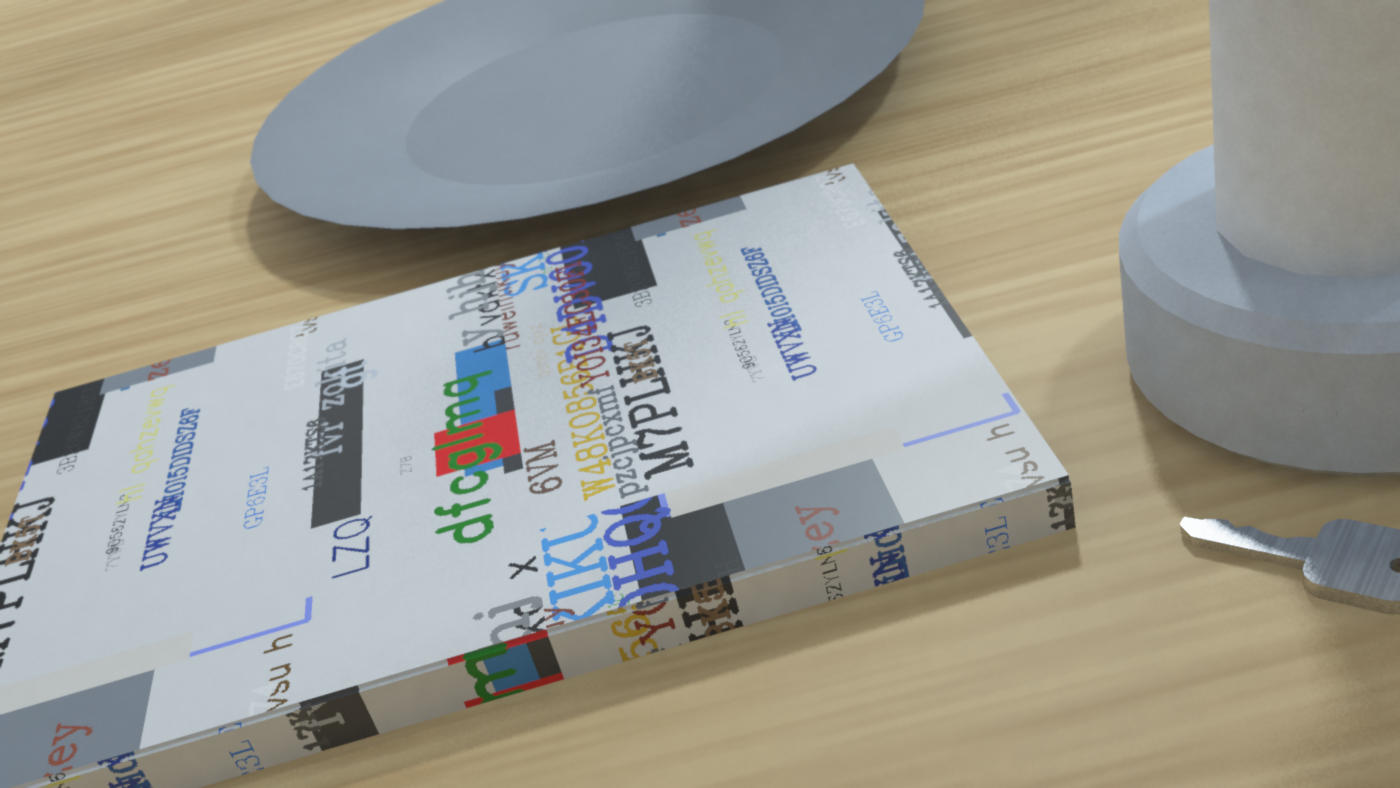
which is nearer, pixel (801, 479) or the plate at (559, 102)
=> pixel (801, 479)
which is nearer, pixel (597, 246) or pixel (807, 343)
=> pixel (807, 343)
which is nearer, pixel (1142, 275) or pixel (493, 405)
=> pixel (1142, 275)
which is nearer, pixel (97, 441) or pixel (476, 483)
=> pixel (476, 483)
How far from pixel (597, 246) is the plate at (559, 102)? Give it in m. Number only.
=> 0.135
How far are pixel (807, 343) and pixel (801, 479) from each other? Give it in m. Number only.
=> 0.051
